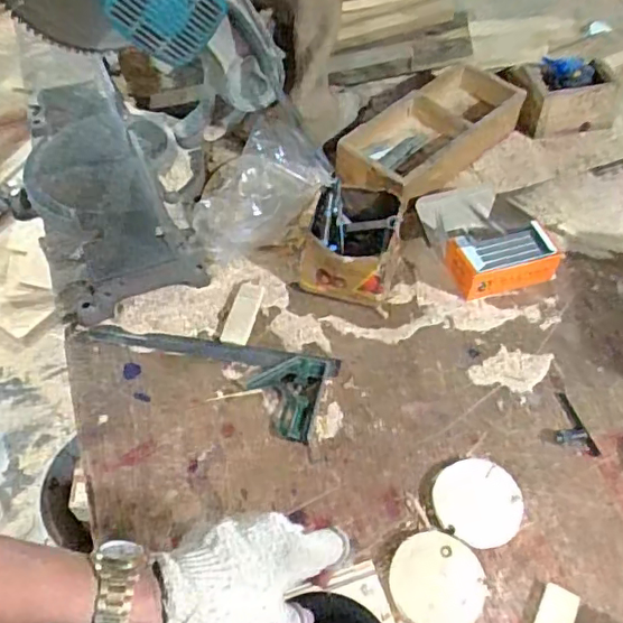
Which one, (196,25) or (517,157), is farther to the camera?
(517,157)

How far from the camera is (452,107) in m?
0.90

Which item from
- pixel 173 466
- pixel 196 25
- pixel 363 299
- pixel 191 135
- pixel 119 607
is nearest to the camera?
pixel 119 607

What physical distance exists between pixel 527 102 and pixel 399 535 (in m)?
0.62

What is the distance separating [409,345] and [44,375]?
112.9 cm

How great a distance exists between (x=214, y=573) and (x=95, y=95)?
74.8cm

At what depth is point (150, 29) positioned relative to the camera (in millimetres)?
542

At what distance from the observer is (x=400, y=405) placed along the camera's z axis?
660 millimetres

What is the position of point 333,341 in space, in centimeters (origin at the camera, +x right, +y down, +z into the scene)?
(2.5, 3.4, 70.9)

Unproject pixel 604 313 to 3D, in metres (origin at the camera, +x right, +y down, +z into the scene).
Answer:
(0.338, 0.002, 0.724)

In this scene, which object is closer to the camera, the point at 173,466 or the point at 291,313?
the point at 173,466

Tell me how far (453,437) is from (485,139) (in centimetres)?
43.1

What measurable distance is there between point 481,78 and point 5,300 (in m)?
1.31

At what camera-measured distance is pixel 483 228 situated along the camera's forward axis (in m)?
0.79

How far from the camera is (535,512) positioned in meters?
0.58

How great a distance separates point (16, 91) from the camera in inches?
85.61

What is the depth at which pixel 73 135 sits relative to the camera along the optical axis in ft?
2.85

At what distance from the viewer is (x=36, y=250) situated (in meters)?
1.66

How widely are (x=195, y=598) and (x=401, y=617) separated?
22.5cm

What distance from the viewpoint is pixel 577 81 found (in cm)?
86.6

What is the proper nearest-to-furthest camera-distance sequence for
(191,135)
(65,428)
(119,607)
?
(119,607) → (191,135) → (65,428)

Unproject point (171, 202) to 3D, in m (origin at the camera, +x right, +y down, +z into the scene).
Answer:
(-0.171, -0.134, 0.768)

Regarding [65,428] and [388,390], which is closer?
[388,390]
